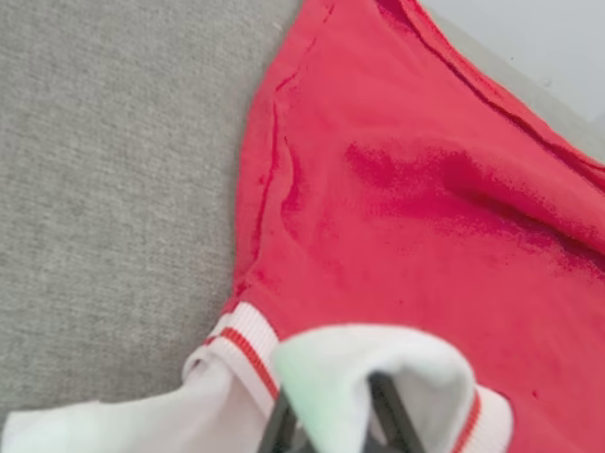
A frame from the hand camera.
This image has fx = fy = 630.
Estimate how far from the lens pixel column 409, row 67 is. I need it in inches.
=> That's 11.4 inches.
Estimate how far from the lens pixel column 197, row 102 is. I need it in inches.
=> That's 8.0 inches.
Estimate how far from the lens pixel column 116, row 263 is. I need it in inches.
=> That's 6.2 inches.
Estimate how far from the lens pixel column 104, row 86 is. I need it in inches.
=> That's 7.3 inches.
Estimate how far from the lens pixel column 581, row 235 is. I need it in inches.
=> That's 11.7 inches.
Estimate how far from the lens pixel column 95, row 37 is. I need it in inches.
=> That's 7.6 inches.
